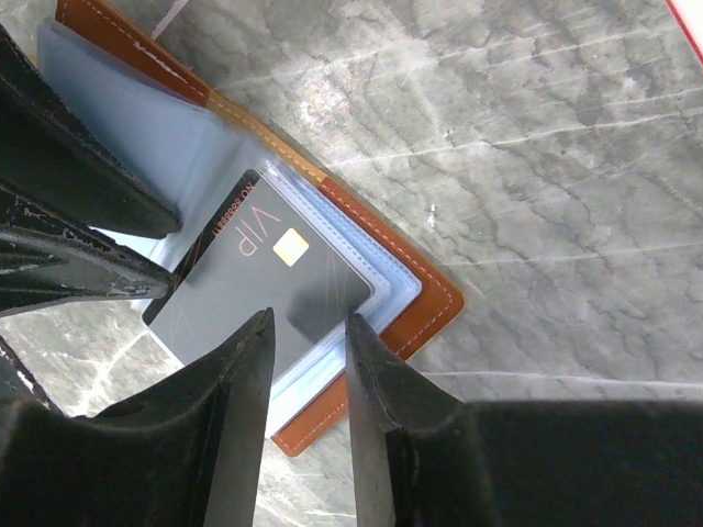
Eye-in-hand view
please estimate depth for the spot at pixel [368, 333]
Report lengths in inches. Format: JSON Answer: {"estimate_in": 4.8}
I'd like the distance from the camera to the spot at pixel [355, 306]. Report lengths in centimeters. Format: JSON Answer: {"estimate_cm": 15.5}
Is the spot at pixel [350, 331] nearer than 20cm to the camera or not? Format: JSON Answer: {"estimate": true}
